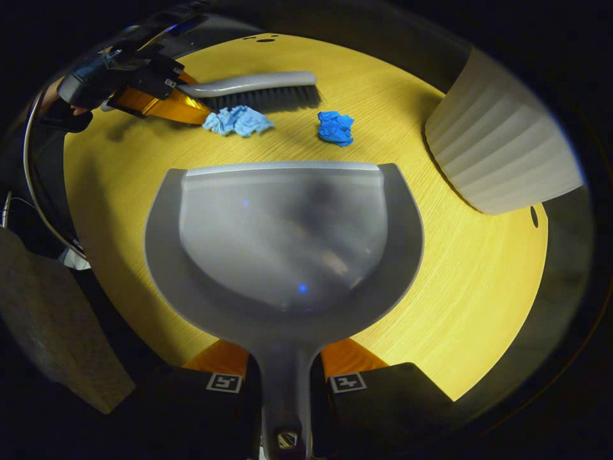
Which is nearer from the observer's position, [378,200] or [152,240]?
[152,240]

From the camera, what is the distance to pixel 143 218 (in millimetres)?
172

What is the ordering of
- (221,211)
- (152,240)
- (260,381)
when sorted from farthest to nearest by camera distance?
(221,211), (152,240), (260,381)

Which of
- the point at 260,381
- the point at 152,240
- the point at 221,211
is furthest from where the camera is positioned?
the point at 221,211

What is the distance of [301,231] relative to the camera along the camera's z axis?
0.537ft

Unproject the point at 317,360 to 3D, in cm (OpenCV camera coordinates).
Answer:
(0.8, 7.6, 8.6)

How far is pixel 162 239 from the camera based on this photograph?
128 millimetres

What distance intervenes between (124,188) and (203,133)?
0.426ft

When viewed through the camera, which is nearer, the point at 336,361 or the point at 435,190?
the point at 336,361

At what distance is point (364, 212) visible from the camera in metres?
0.17

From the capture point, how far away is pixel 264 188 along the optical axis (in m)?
0.17

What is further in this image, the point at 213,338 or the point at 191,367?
the point at 213,338

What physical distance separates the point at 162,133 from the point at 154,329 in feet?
0.91

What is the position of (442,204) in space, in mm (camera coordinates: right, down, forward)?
(154, -33, 193)

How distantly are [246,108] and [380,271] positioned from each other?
23.4 cm

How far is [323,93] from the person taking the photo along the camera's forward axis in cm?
21.8

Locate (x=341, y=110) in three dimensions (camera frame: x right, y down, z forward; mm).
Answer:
(48, -166, 210)

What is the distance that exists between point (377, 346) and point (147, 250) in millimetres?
217

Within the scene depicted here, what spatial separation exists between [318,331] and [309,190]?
12.3 centimetres

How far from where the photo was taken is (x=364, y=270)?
15.6 centimetres

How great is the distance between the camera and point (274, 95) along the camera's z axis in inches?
7.55

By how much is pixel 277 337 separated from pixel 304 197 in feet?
0.40

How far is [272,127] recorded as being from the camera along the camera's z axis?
0.655 ft
